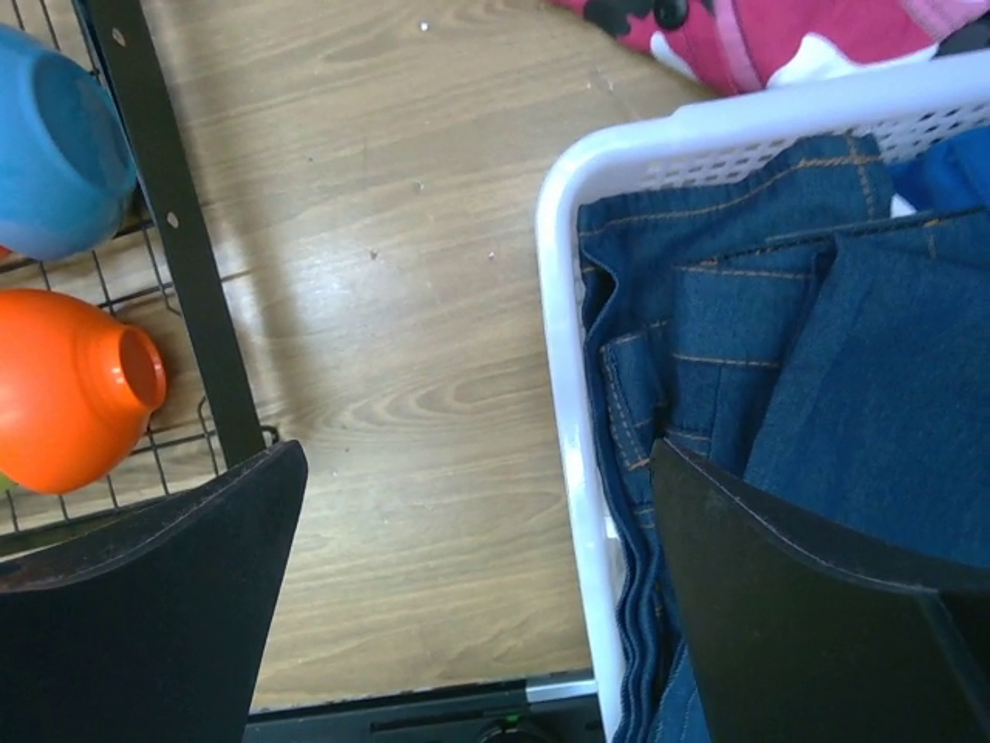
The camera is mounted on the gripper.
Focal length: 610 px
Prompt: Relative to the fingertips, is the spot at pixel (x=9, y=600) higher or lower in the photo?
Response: lower

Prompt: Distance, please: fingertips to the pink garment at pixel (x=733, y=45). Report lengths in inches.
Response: 10.3

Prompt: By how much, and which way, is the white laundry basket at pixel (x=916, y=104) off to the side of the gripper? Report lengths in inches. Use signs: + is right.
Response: 6.8

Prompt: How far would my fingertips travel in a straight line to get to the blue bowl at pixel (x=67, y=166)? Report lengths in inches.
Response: 10.7

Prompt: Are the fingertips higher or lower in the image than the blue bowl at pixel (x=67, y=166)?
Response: lower

